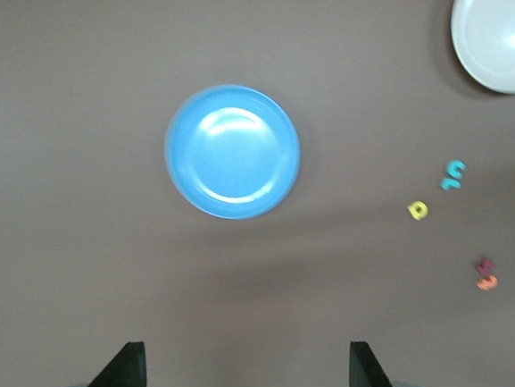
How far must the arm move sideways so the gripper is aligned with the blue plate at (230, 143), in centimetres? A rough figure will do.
5 cm to the left
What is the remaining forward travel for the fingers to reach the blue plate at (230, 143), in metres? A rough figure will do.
around 0.38 m
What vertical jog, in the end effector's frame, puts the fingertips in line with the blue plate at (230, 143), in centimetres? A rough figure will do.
14 cm up
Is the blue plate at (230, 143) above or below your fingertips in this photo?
above
